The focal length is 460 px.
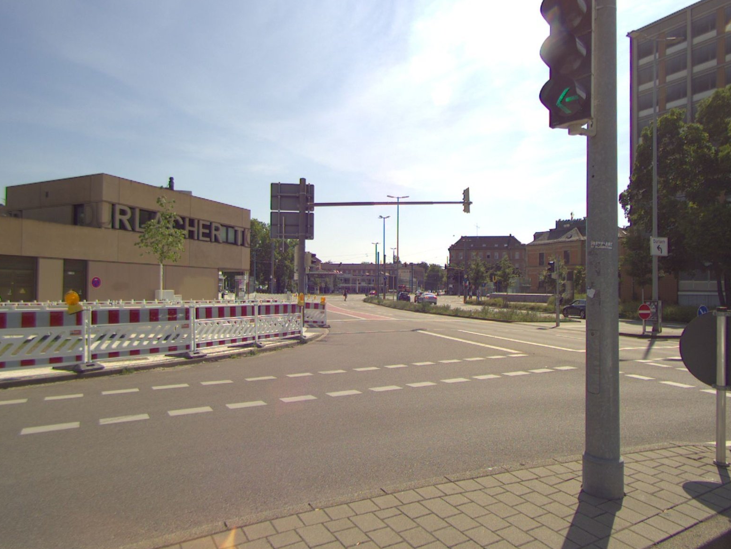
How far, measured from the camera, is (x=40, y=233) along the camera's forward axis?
22.4m

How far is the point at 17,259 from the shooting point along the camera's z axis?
858 inches

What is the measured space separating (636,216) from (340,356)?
42390mm

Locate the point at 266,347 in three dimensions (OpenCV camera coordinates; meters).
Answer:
(-2.54, 1.80, 11.85)

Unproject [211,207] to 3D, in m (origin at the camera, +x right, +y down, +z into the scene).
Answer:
(-11.12, -4.63, 33.24)

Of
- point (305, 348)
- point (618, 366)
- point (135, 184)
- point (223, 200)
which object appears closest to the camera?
point (618, 366)

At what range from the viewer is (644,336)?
17174 millimetres

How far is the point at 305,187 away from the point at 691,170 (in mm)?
31005

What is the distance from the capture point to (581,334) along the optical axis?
3.16m

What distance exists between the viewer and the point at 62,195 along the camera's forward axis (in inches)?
1044

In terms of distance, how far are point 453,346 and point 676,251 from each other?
113 feet

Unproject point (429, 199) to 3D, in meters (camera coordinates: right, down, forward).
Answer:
(3.02, -3.38, 21.80)

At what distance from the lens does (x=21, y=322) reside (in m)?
7.56

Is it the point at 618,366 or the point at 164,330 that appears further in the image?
the point at 164,330

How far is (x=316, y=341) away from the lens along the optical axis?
13.6 metres

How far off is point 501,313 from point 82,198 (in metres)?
24.9

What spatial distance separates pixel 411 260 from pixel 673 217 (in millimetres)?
41147

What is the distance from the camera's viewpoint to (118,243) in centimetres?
2631

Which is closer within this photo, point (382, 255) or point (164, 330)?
point (164, 330)

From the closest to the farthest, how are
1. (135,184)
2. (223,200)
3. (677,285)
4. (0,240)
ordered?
(0,240)
(135,184)
(223,200)
(677,285)

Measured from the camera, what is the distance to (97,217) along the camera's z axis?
2528 cm

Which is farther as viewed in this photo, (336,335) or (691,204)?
(691,204)

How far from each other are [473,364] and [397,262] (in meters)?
67.6
